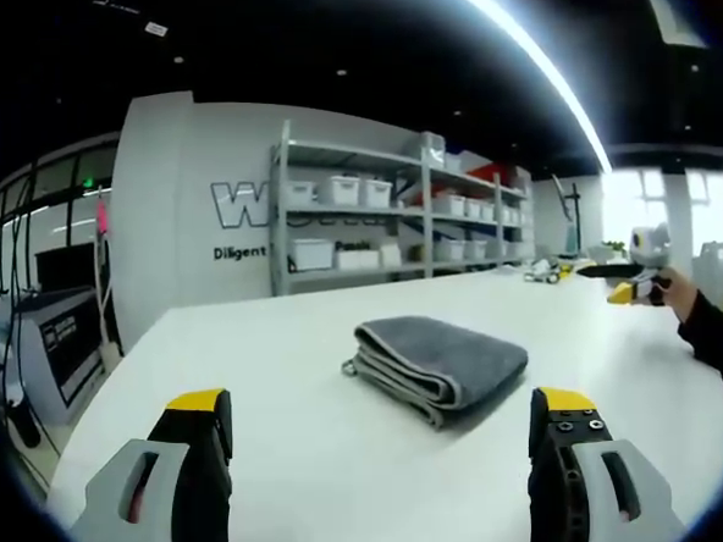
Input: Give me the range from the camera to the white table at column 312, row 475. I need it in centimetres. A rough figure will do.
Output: 16 centimetres
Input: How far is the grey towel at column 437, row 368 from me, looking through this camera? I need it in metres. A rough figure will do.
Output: 0.25 metres
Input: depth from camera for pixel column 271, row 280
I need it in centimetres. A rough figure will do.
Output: 254 centimetres
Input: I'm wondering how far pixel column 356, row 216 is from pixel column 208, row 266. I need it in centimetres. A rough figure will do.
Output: 169 centimetres
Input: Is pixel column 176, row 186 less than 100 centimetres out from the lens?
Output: nope
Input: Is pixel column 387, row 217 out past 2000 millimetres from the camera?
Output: yep
